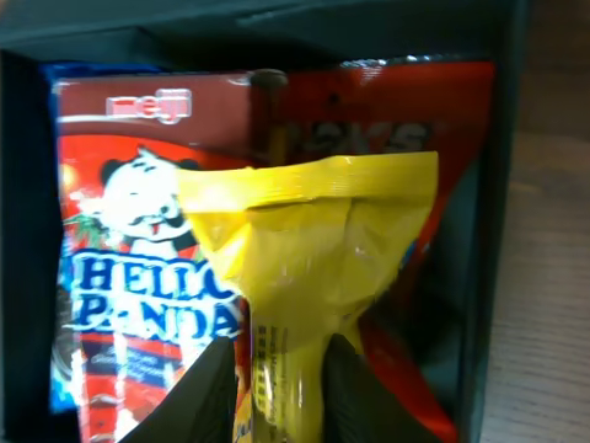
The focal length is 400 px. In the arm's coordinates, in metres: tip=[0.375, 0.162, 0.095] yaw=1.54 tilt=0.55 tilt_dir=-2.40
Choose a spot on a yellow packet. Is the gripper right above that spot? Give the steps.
Yellow packet: at (305, 228)
Going straight down, the gripper lands at: (272, 366)
Offset right in the picture ≈ 0.010 m
Offset up in the picture ≈ 0.033 m
Picture right, in the arm's axes = (cos(yaw), sin(yaw)) = (cos(1.54), sin(1.54)) = (0.031, 1.000)
Picture up, in the arm's axes = (-sin(yaw), cos(yaw)) = (-1.000, 0.031)
Move = offset right × picture right + offset up × picture up = 0.010 × (0.031, 1.000) + 0.033 × (-1.000, 0.031) = (-0.033, 0.011) m
Goal = tip + move = (0.375, 0.162) + (-0.033, 0.011) = (0.342, 0.173) m
Length of the move = √((-0.033)² + 0.011²) = 0.035 m
Lined up (within 0.02 m)? 0.035 ≥ 0.02, so no
